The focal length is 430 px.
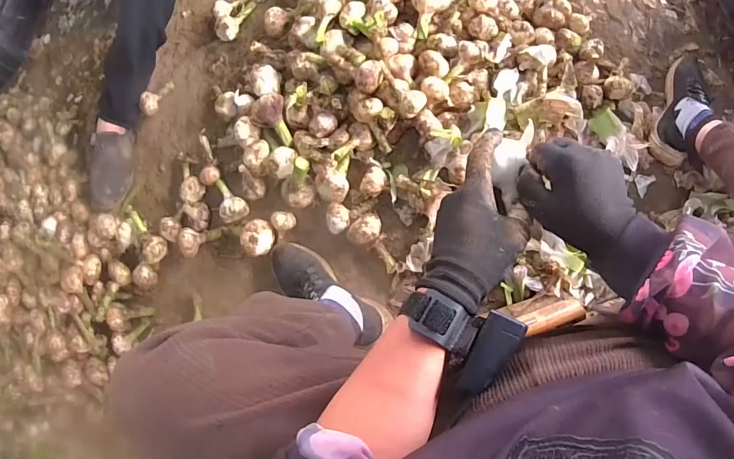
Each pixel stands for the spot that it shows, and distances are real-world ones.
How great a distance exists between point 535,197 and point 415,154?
1.284ft

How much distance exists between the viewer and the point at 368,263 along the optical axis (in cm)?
72.9

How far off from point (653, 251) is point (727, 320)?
9.0 cm

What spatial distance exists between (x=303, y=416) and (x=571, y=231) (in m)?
0.28

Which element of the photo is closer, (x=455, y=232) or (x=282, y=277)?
(x=455, y=232)

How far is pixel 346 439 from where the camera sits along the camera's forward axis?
0.970 ft

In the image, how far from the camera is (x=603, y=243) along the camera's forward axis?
31.5 centimetres

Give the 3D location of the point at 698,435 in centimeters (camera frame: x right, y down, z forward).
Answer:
(15.0, 10.7, 14.5)

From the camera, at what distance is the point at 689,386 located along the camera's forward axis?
0.17 metres

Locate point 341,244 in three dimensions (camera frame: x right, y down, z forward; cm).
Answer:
(-4.4, 2.5, 74.4)

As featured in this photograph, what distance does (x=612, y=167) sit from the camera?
323 millimetres

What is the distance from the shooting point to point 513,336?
317mm

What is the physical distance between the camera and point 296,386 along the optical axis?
14.24 inches

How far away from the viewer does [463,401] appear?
328 mm

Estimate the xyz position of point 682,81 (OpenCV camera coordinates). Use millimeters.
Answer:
(559, -269, 591)

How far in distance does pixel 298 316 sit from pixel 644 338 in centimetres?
41.6

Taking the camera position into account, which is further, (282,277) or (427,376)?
(282,277)

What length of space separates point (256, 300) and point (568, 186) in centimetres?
47.2

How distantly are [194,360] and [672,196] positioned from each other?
30.28 inches

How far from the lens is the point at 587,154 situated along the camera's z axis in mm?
324
